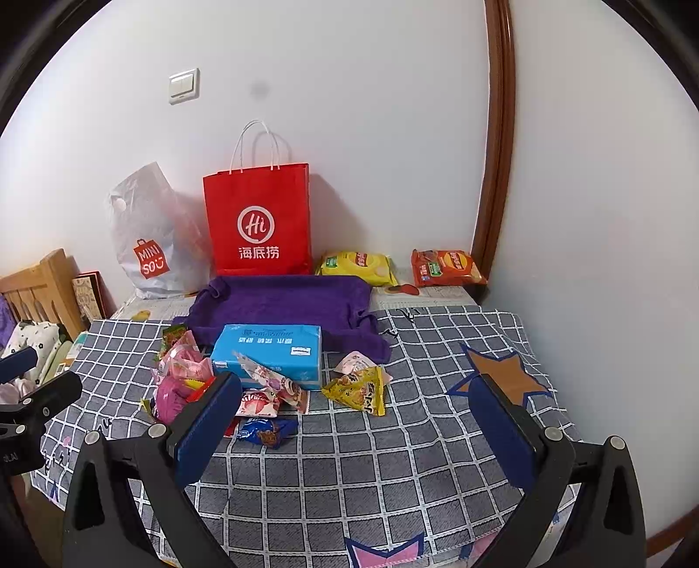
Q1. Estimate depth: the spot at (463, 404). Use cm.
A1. I'd say 33.6 cm.

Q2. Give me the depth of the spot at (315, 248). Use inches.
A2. Approximately 27.1 in.

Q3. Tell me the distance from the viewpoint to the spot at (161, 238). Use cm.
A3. About 46.9 cm.

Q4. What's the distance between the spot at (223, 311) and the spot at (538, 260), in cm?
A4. Straight line: 68.5 cm.

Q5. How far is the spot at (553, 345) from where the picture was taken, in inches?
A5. Estimated at 17.4 in.

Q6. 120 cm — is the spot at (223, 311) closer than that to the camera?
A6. yep

